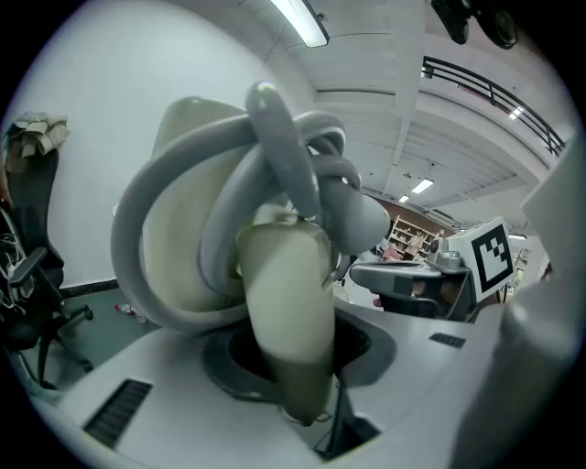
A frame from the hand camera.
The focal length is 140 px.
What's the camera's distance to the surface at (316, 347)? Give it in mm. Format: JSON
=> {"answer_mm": 61}
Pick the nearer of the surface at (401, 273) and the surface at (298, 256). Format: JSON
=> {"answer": "surface at (298, 256)"}
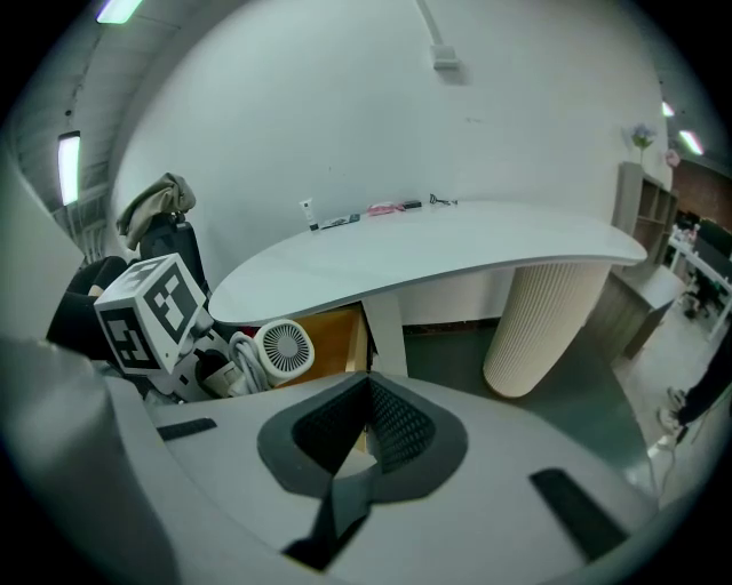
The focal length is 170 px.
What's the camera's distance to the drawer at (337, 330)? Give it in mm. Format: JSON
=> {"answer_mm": 425}
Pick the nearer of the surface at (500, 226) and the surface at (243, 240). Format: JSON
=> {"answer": "surface at (500, 226)"}
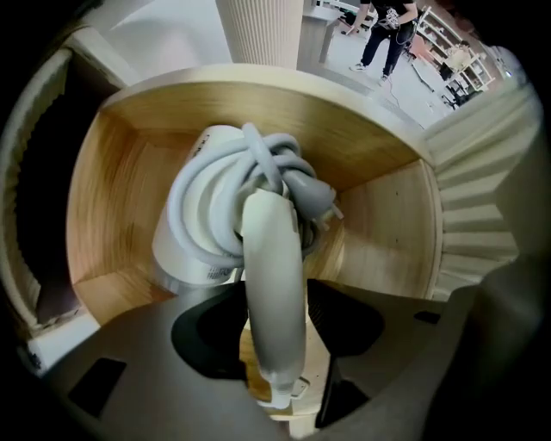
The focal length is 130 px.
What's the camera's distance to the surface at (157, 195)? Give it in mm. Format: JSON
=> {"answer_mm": 133}
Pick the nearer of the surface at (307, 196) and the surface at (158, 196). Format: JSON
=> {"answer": "surface at (307, 196)"}
